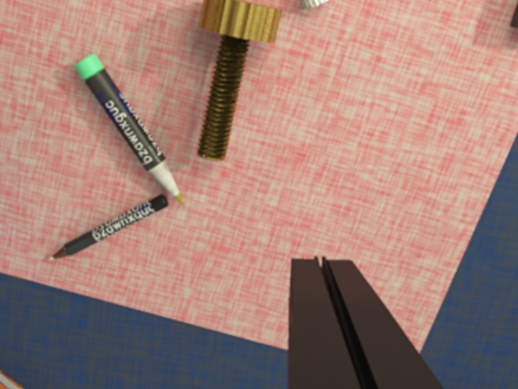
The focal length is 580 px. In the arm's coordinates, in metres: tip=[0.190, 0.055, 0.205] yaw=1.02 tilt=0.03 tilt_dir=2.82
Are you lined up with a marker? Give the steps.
Marker: at (127, 122)
Spot straight below the gripper: (259, 64)
Offset right in the picture ≈ -0.086 m
Offset up in the picture ≈ -0.038 m
Picture right, in the arm's axes = (cos(yaw), sin(yaw)) = (cos(1.02), sin(1.02)) = (0.523, 0.852)
Picture up, in the arm's axes = (-sin(yaw), cos(yaw)) = (-0.852, 0.523)
Move = offset right · picture right + offset up · picture up = -0.086 · (0.523, 0.852) + (-0.038) · (-0.852, 0.523) = (-0.013, -0.093) m
New position = tip + move = (0.190, 0.055) + (-0.013, -0.093) = (0.177, -0.038) m
Length of the move = √((-0.013)² + (-0.093)²) = 0.094 m
Lined up (within 0.02 m)? 0.094 ≥ 0.02, so no
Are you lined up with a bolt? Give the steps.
Bolt: at (230, 63)
Spot straight below the gripper: (259, 64)
Offset right in the picture ≈ -0.019 m
Offset up in the picture ≈ 0.004 m
Picture right, in the arm's axes = (cos(yaw), sin(yaw)) = (cos(1.02), sin(1.02)) = (0.523, 0.852)
Picture up, in the arm's axes = (-sin(yaw), cos(yaw)) = (-0.852, 0.523)
Move = offset right · picture right + offset up · picture up = -0.019 · (0.523, 0.852) + 0.004 · (-0.852, 0.523) = (-0.013, -0.014) m
New position = tip + move = (0.190, 0.055) + (-0.013, -0.014) = (0.177, 0.041) m
Length of the move = √((-0.013)² + (-0.014)²) = 0.019 m
Lined up (within 0.02 m)? 0.019 < 0.02, so yes
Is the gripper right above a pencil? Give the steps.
Pencil: at (112, 226)
Spot straight below the gripper: (259, 64)
Offset right in the picture ≈ -0.099 m
Offset up in the picture ≈ -0.115 m
Picture right, in the arm's axes = (cos(yaw), sin(yaw)) = (cos(1.02), sin(1.02)) = (0.523, 0.852)
Picture up, in the arm's axes = (-sin(yaw), cos(yaw)) = (-0.852, 0.523)
Move = offset right · picture right + offset up · picture up = -0.099 · (0.523, 0.852) + (-0.115) · (-0.852, 0.523) = (0.046, -0.144) m
New position = tip + move = (0.190, 0.055) + (0.046, -0.144) = (0.236, -0.089) m
Length of the move = √(0.046² + (-0.144)²) = 0.151 m
Lined up (within 0.02 m)? 0.151 ≥ 0.02, so no
